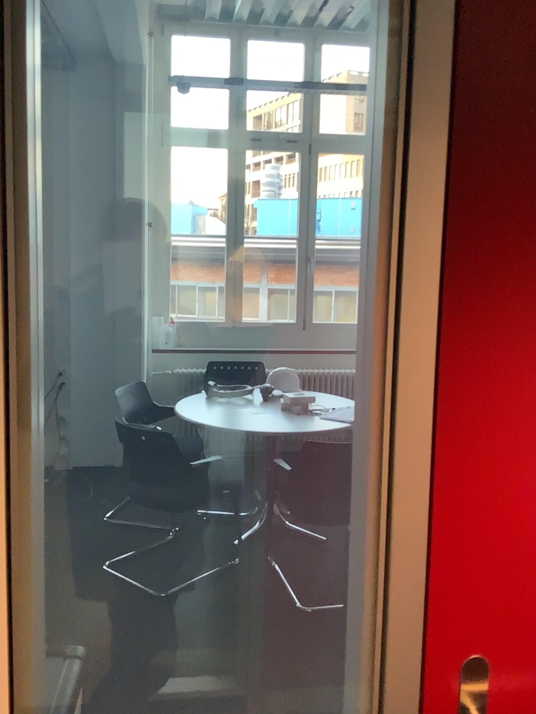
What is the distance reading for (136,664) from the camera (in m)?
2.85

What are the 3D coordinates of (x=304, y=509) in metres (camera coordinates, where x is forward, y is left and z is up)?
(3.58, -0.18, -0.77)

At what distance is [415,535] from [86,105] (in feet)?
6.06

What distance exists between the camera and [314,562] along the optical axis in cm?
375

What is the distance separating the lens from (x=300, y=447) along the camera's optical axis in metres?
3.27

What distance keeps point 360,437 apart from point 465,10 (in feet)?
1.81

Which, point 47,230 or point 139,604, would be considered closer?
point 47,230

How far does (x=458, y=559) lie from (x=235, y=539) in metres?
3.23

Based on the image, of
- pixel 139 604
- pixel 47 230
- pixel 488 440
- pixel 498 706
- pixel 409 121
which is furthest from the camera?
pixel 139 604

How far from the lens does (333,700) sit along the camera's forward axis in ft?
8.70

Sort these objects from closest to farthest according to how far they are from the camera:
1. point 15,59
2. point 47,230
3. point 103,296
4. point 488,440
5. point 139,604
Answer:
1. point 15,59
2. point 488,440
3. point 103,296
4. point 47,230
5. point 139,604

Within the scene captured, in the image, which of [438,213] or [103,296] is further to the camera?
[103,296]

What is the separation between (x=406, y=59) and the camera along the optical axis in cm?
84

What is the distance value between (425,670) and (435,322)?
470 mm

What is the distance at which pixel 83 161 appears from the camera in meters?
2.24

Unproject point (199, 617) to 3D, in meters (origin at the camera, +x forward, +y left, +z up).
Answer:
(3.23, 0.31, -1.19)

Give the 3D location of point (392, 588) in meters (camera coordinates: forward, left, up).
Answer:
(0.93, -0.16, -0.30)

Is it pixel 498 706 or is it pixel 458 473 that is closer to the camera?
pixel 458 473

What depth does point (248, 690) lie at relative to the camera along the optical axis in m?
2.73

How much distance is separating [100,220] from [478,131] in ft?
5.27

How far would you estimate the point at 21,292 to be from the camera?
32.5 inches

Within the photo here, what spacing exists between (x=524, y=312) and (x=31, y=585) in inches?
28.0

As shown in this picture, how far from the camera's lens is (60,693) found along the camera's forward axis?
2.65 meters
